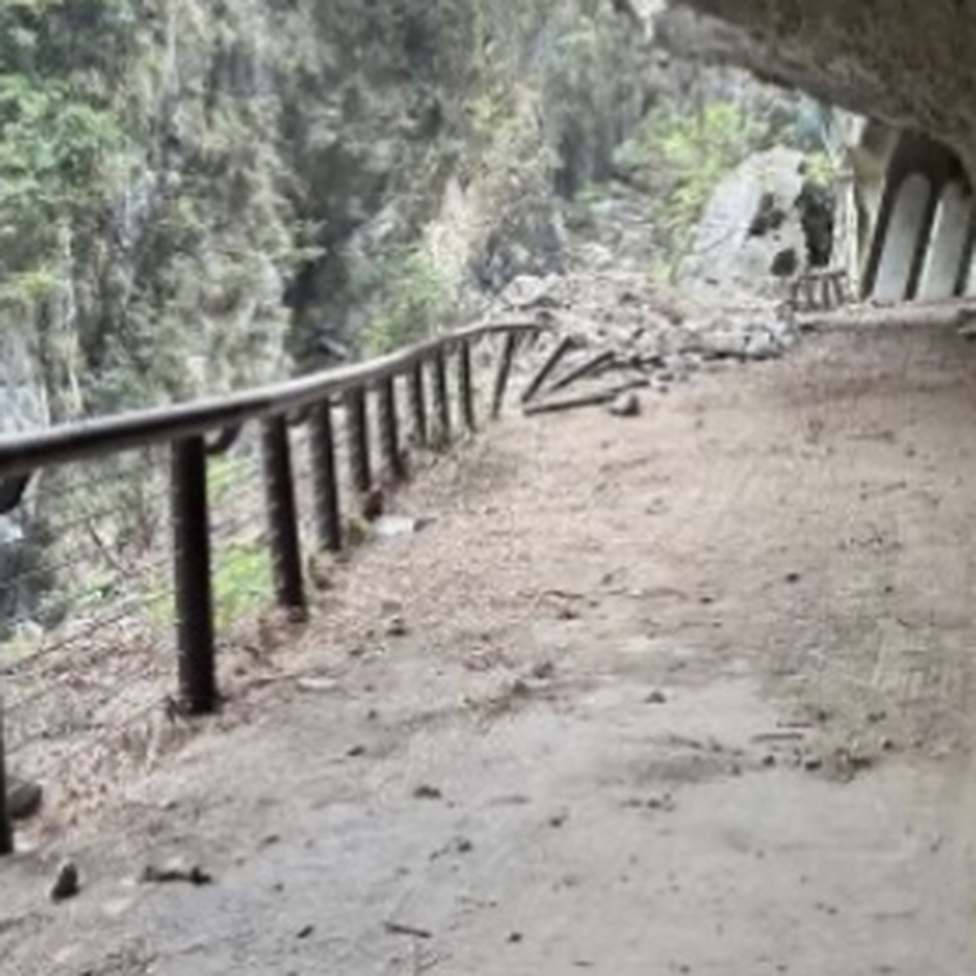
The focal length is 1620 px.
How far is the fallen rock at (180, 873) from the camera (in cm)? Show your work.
Opposite edges: (140, 872), (213, 877)
Physical span ≈ 16.9 cm
Apparent span = sqrt((213 - 140)^2 + (877 - 872)^2) = 73 px
Depth = focal length * physical span / apparent span = 1620 * 16.9 / 73 = 375.0 cm
